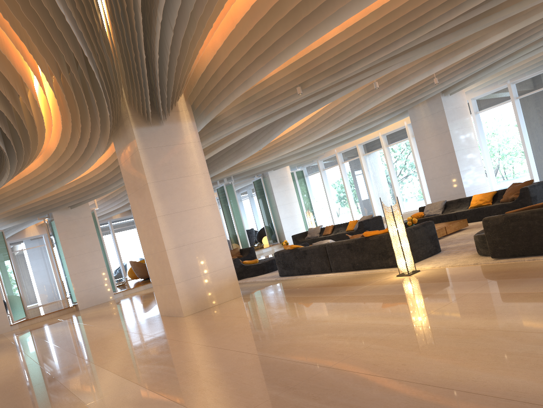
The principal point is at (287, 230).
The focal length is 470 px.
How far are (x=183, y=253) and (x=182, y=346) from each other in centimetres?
284

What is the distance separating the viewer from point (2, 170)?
31.7 feet

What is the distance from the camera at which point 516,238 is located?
589cm

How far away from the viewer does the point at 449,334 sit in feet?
12.6

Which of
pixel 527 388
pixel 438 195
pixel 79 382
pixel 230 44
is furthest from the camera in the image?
pixel 438 195

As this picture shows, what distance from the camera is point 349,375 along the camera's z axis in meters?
3.53

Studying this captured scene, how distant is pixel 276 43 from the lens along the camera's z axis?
680 centimetres

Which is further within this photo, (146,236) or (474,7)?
(146,236)

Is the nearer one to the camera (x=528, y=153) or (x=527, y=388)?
(x=527, y=388)

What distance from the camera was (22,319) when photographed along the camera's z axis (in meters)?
16.1

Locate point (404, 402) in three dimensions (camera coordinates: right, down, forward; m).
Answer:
(0.71, 1.04, 2.85)

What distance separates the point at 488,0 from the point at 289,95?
12.7 ft

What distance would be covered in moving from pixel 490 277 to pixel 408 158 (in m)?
13.6

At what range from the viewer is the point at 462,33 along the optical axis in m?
7.98

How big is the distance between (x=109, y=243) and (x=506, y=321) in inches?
930

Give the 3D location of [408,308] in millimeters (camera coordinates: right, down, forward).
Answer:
(1275, 822, 4985)

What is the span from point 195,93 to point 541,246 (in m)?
6.22

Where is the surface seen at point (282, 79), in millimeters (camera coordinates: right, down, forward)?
(-94, -2918, 9057)

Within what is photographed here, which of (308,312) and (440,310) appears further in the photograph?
(308,312)

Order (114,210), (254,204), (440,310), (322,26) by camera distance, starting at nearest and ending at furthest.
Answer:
1. (440,310)
2. (322,26)
3. (114,210)
4. (254,204)

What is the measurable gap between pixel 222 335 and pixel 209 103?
4573 millimetres

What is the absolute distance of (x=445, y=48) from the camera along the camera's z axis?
9.54m

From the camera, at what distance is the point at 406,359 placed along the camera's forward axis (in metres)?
3.54
